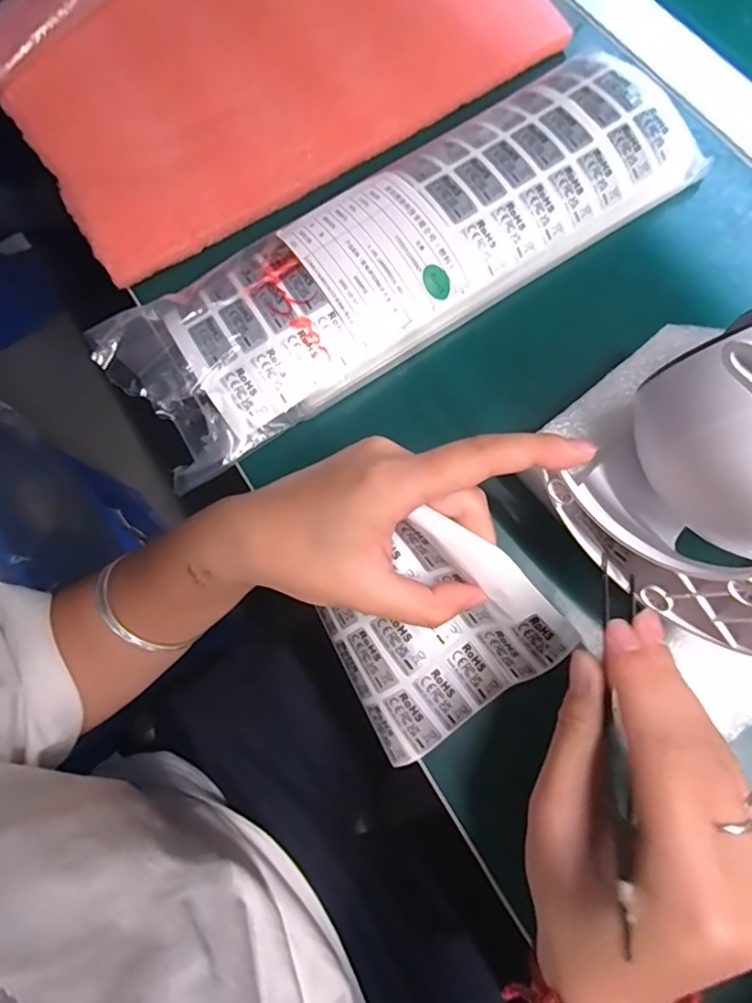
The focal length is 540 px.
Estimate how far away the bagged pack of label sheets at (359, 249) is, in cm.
29.7
